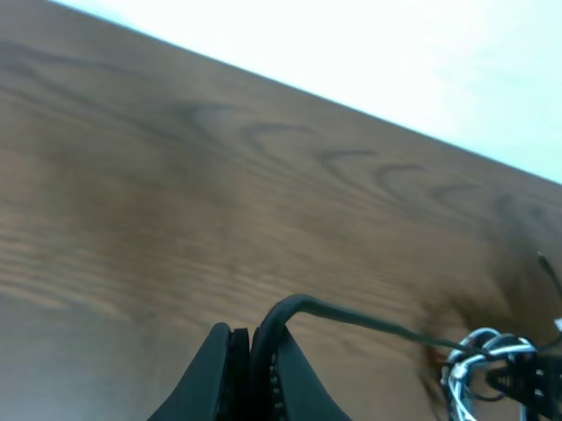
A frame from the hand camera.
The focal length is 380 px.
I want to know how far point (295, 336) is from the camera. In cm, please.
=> That's 43 cm.
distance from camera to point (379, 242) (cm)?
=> That's 53 cm.
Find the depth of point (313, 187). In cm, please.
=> It's about 51 cm away.
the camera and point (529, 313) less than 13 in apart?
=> No
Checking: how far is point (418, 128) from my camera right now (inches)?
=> Close to 25 in.
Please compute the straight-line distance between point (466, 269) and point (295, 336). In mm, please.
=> The distance is about 300 mm.
